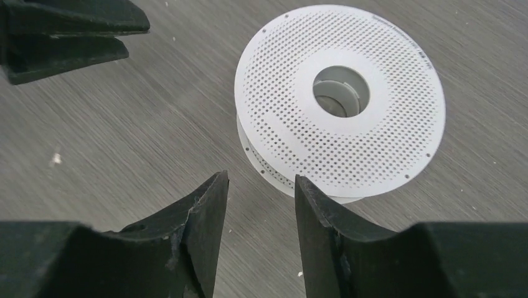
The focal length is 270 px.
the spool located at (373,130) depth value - 24.0 cm.
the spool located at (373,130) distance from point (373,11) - 21.9 cm.
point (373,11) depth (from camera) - 36.5 cm.
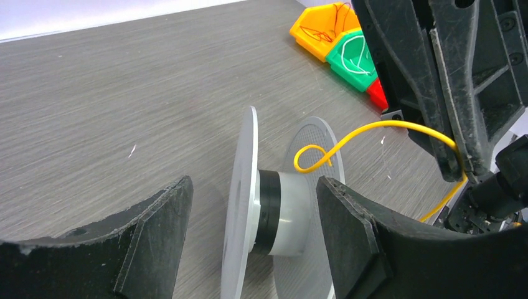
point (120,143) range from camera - 39.3 cm.
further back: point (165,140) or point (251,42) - Point (251,42).
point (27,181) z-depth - 33.1 cm.
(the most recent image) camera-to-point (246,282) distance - 31.5 cm.
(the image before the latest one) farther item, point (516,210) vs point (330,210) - Point (516,210).
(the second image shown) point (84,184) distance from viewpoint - 34.4 cm.
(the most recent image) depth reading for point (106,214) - 32.7 cm.
